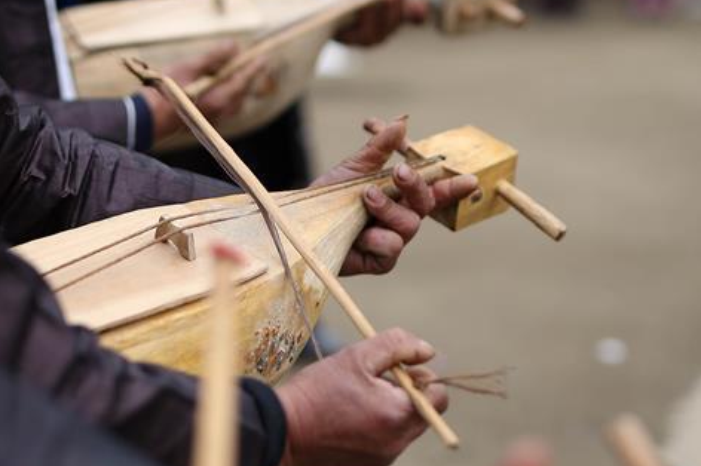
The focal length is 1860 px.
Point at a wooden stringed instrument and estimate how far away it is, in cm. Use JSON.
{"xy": [271, 321], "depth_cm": 184.6}
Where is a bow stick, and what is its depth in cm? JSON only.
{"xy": [285, 229], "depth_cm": 183.4}
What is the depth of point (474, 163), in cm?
202.8
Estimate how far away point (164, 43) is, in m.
2.54
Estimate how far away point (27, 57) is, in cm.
237.6
